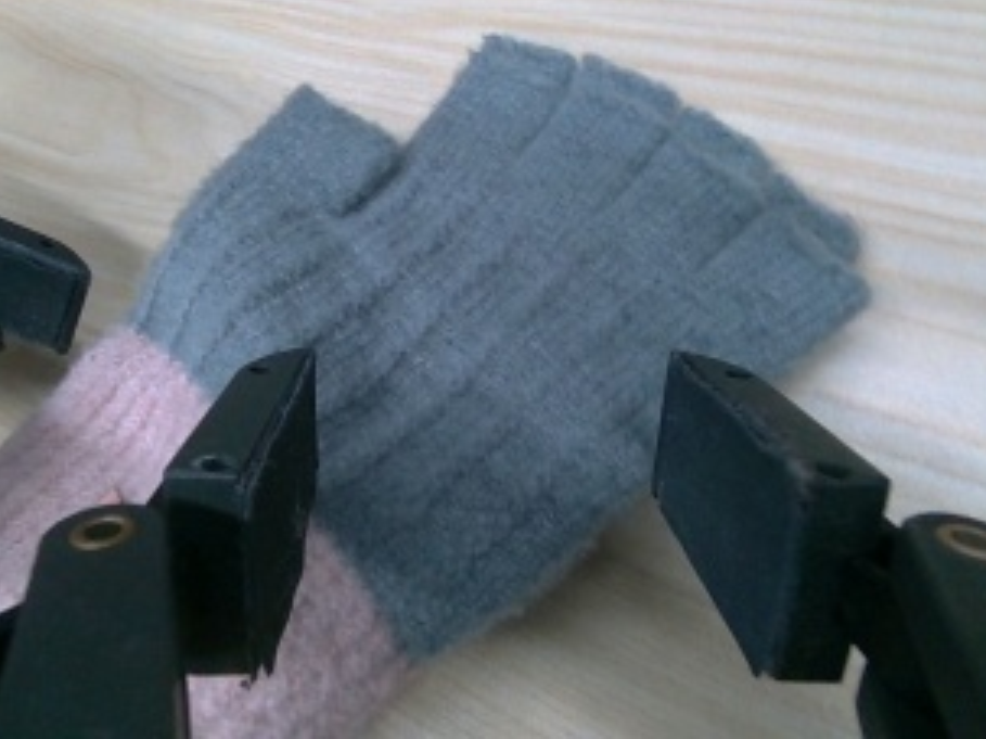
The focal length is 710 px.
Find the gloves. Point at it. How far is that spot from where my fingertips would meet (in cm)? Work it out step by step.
Where the fingertips would meet: pixel (474, 389), depth ≈ 11.2 cm
Gloves: pixel (545, 284), depth ≈ 13.9 cm
Forward = object depth - fingertip depth = 13.9 - 11.2 = 2.7 cm
Right of the fingertips ≈ 1.6 cm
Down from the fingertips ≈ -1.9 cm
Total distance = √(forward² + right² + down²) = √(2.7² + 1.6² + (-1.9)²) = 3.7 cm
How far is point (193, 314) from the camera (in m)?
0.137
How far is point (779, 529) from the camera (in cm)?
7.0
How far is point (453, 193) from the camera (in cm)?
15.2
